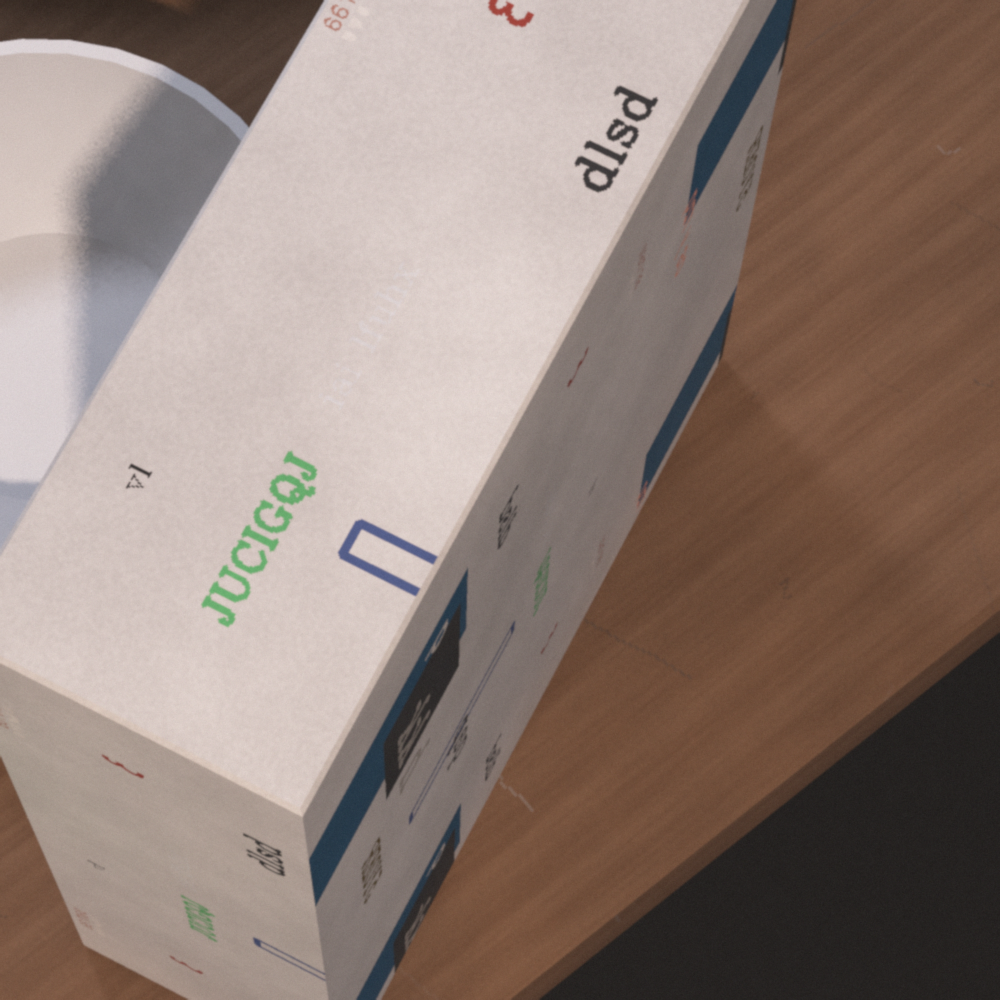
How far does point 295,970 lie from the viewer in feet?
2.02

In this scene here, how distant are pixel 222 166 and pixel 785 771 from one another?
16.6 cm

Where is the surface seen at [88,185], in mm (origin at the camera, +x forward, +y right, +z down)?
(746, -85, -65)

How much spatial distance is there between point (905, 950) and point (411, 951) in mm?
939

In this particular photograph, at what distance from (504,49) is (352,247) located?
0.128 ft

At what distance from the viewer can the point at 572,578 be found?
26.69 inches

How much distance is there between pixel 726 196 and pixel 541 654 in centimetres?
10.6

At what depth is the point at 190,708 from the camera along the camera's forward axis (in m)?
0.51

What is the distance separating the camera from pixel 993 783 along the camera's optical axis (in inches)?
64.70

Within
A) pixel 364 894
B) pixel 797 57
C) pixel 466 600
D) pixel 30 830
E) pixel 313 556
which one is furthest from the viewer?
pixel 797 57

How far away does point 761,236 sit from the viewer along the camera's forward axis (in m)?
0.76

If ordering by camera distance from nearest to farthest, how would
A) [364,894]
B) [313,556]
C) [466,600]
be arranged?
[313,556] < [466,600] < [364,894]

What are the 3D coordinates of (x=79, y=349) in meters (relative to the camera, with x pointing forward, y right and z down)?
(0.743, -0.087, -0.031)

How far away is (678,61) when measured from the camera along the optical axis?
53.9 centimetres

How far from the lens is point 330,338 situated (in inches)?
20.60

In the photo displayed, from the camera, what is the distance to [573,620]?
71.4 cm

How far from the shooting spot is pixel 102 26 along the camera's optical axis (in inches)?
30.36

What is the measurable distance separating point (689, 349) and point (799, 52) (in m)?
0.11

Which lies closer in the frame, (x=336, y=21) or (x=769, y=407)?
(x=336, y=21)

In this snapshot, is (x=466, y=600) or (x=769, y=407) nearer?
(x=466, y=600)

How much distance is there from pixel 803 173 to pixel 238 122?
124 mm

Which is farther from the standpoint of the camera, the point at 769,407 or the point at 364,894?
the point at 769,407

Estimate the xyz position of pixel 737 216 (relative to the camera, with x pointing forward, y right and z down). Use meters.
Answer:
(0.658, 0.043, -0.052)
